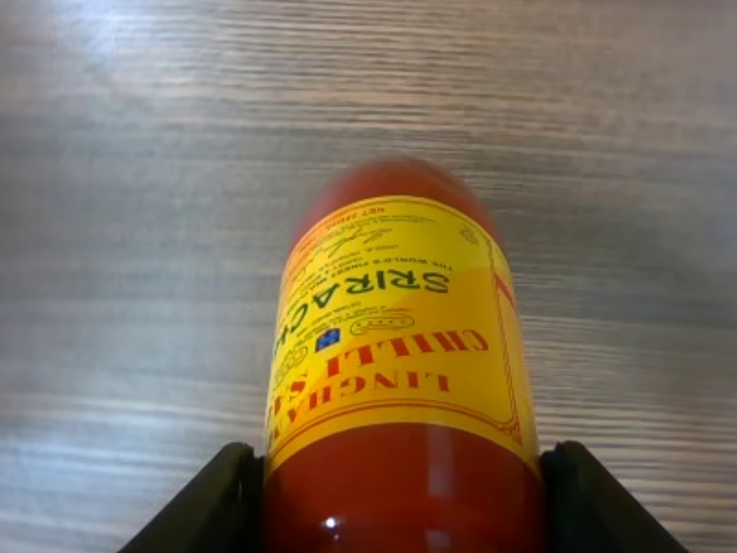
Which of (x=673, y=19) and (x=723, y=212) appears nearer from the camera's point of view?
(x=673, y=19)

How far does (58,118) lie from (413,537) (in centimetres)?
24.7

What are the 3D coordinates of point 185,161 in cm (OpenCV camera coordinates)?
(-7.7, -4.9, 25.7)

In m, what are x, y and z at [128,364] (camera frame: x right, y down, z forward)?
(-0.114, 0.042, 0.294)

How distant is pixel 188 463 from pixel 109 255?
113 mm

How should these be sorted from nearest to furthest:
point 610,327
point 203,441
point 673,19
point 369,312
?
point 369,312, point 673,19, point 610,327, point 203,441

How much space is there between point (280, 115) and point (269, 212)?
0.042 m

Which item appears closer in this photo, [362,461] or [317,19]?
[362,461]

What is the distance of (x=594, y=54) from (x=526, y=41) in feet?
0.090

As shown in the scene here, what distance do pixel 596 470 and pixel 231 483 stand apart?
0.050 m

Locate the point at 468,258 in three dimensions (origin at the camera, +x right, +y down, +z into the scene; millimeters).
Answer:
(19, -3, 114)

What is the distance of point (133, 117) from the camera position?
0.830 ft

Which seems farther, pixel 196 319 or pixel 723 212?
pixel 196 319

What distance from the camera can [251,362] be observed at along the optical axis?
28.8cm

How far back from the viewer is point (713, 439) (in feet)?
0.927

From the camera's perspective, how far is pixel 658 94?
231 mm

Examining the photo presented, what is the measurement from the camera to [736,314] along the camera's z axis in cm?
25.9

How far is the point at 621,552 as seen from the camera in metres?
0.063

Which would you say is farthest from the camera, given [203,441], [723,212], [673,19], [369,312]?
[203,441]

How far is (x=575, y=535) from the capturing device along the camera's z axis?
0.077m

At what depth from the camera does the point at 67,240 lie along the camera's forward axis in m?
0.274

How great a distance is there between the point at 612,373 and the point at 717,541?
0.393 feet

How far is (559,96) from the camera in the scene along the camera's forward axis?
0.770 ft
